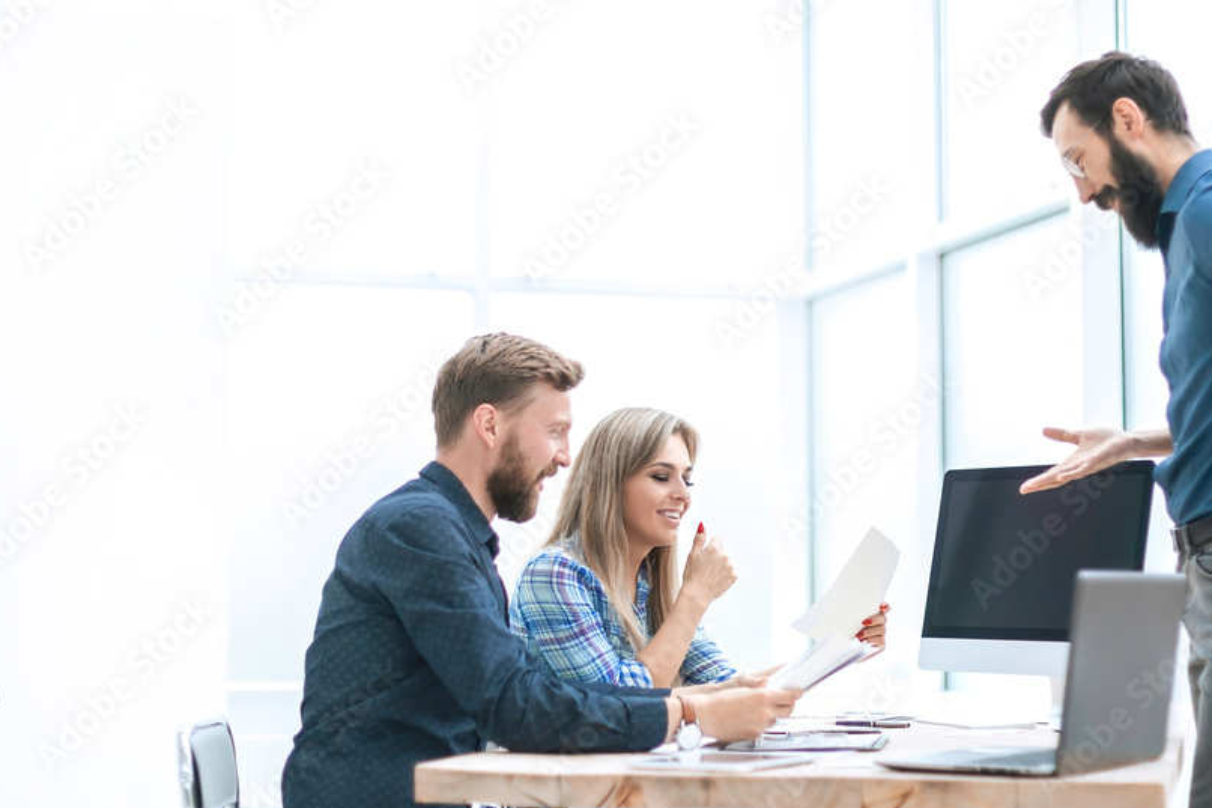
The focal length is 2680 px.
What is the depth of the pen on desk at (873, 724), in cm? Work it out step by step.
Edge pixels: (834, 723), (911, 723)
Actual span ~ 12.2 cm
Apparent span = 911 - 834 = 77 px
Depth = focal length * actual span / apparent span = 2680 * 12.2 / 77 = 424.6 cm
